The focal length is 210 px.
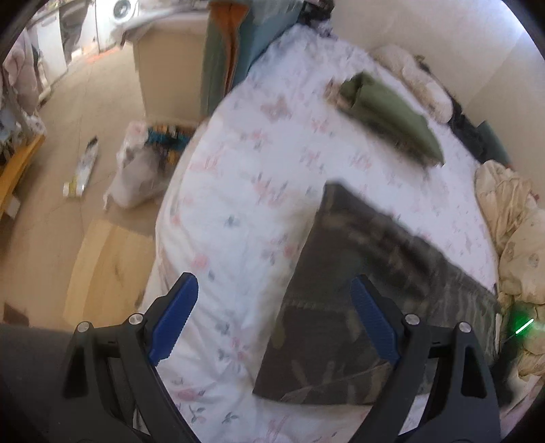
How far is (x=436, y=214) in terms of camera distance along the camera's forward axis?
0.385 meters

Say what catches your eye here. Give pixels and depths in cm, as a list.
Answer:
- floral bed sheet (245, 164): 28.4 cm
- olive-green garment (388, 116): 35.3 cm

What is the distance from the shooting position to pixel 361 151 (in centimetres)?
37.9

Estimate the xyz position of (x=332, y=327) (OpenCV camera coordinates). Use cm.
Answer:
(5.8, 10.6, 18.0)

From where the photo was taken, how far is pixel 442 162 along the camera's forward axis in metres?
0.362

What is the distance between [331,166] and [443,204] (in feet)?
1.155

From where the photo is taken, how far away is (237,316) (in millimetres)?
199

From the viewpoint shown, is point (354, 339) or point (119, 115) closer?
point (354, 339)

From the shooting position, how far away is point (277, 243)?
24.9 cm

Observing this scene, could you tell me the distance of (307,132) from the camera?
1.165 ft

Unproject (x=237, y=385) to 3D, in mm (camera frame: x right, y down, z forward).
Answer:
(-38, 175, 167)

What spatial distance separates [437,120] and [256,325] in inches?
46.41

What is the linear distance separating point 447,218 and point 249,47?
1.865 ft

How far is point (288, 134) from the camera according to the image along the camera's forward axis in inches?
13.24

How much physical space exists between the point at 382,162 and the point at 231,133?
30.7 centimetres

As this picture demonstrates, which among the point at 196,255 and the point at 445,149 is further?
the point at 445,149

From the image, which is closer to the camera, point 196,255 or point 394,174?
point 196,255

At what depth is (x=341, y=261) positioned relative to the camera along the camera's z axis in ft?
0.682
